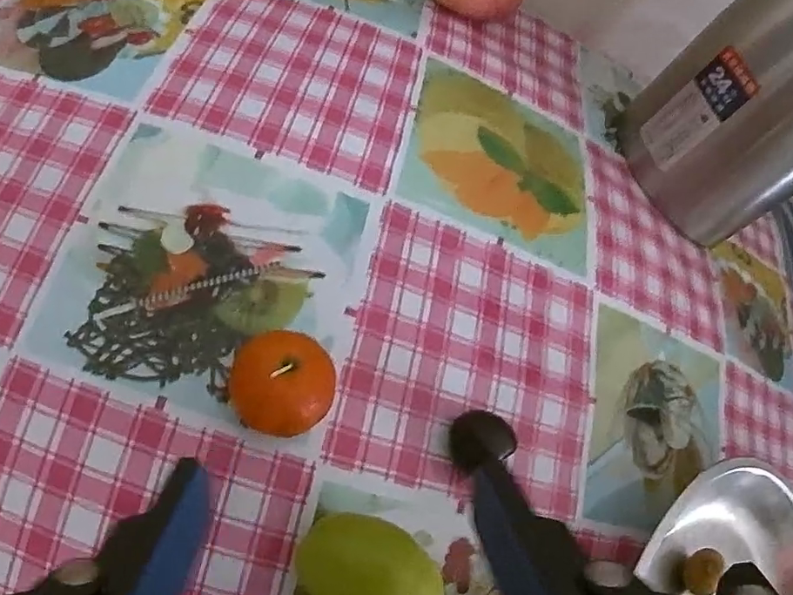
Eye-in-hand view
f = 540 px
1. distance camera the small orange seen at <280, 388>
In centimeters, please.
17.2 centimeters or so.
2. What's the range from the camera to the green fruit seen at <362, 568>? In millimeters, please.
153 millimeters from the camera.
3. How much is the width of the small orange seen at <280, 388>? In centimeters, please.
About 3.6 centimeters.
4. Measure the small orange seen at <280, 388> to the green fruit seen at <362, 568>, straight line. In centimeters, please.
Close to 6.3 centimeters.
